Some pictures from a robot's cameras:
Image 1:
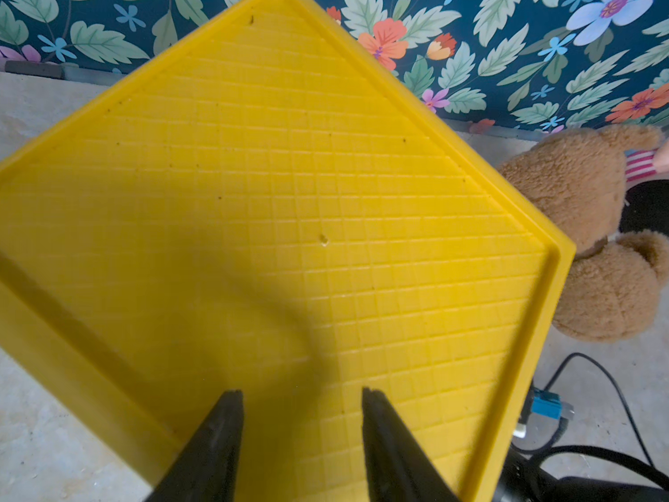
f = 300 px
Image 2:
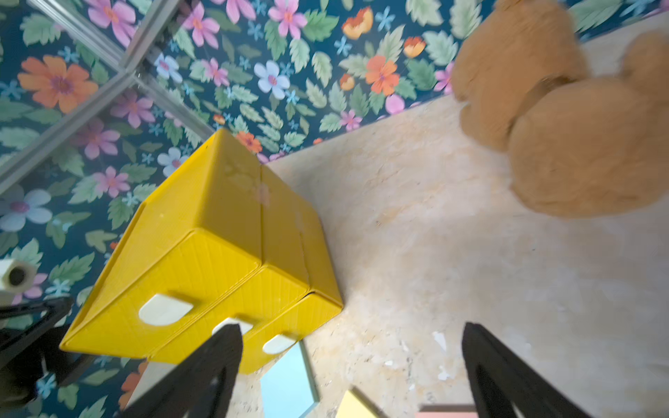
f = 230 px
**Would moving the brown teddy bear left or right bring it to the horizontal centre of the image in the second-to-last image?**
left

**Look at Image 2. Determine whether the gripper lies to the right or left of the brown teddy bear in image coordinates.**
left

